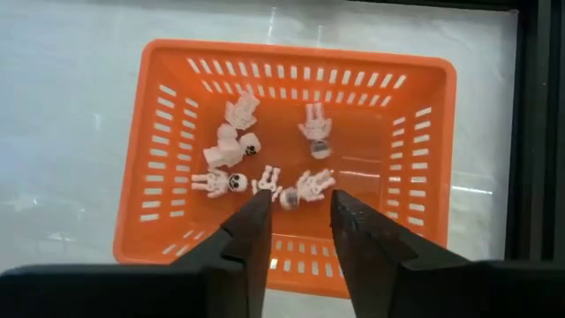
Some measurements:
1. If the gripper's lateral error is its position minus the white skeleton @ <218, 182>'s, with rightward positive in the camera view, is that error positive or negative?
positive
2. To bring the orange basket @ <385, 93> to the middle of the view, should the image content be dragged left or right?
left
